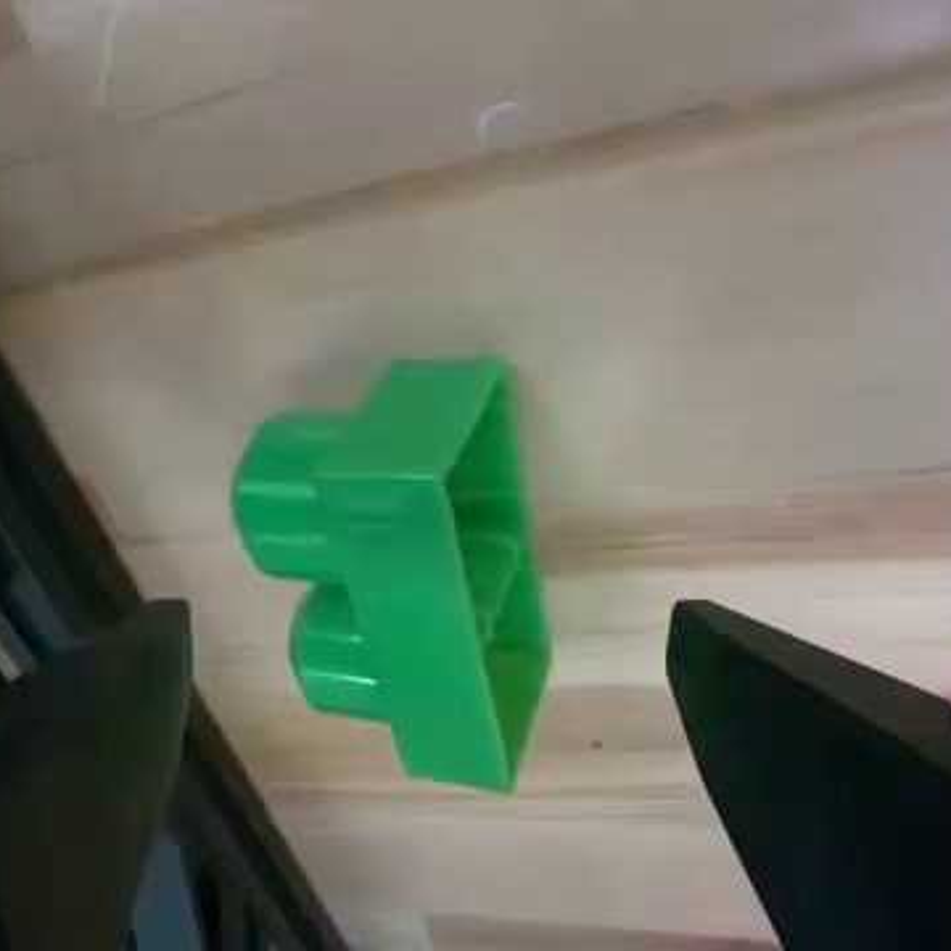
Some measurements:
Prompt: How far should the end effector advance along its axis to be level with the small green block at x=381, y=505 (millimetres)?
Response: Approx. 7 mm.

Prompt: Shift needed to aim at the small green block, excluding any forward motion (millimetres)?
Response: 7 mm left and 15 mm up in the tool frame.

